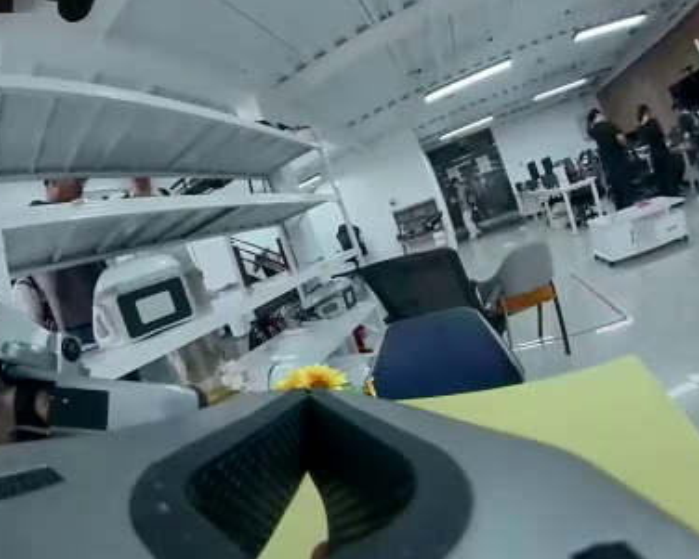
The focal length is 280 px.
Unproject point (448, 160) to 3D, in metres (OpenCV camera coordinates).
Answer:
(1.910, -2.185, 4.923)

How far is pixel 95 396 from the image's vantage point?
10.1cm

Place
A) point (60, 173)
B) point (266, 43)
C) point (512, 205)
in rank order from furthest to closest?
point (512, 205), point (266, 43), point (60, 173)

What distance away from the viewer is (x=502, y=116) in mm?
4362

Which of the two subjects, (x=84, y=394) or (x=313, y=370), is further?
(x=313, y=370)

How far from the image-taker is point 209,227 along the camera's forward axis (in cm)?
141.2

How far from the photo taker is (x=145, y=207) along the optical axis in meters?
0.696

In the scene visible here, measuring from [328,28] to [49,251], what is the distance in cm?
258.3

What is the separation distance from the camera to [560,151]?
4.068 m

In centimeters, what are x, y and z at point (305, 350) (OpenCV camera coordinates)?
(-22.3, 37.4, 144.6)

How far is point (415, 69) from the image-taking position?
9.934 feet

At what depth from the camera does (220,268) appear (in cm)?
407.2

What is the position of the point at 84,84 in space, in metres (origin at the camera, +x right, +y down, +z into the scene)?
(-0.806, -0.599, 0.511)

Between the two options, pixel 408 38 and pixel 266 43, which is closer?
pixel 266 43

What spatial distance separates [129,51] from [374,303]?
2.381 meters

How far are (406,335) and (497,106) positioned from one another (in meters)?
5.373

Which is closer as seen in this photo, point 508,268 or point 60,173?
point 60,173

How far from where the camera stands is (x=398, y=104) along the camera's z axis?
3.935 m

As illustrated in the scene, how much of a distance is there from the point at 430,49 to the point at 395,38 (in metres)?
0.945

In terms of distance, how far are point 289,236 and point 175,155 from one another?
1.190 m

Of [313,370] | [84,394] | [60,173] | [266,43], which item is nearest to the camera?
[84,394]

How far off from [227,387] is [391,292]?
816mm

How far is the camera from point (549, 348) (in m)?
1.887
